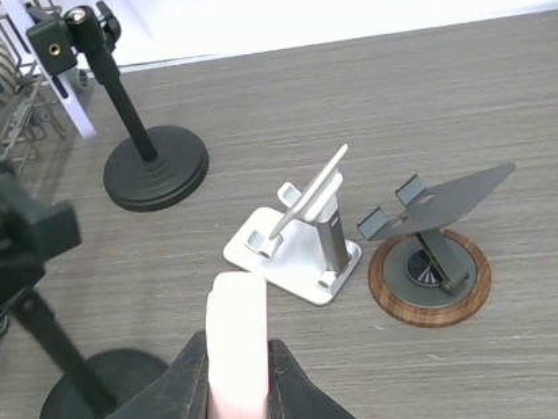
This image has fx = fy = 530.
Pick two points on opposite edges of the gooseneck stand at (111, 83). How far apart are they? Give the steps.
True span ≈ 18.6 cm
Edge pixels: (73, 8), (174, 204)
Apparent span = sqrt((174 - 73)^2 + (204 - 8)^2) = 220 px
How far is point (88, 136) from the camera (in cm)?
44.2
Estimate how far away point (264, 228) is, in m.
0.48
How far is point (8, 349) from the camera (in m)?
0.47
